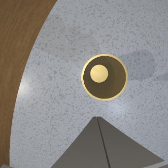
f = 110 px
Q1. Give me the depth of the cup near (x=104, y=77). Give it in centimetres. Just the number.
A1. 27

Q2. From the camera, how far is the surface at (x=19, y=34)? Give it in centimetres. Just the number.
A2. 115

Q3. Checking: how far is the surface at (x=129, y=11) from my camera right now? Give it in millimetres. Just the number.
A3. 241

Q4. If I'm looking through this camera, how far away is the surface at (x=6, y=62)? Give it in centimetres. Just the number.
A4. 121

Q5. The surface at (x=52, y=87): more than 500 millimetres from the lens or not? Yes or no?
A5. No

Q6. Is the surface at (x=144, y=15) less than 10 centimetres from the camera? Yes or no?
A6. No

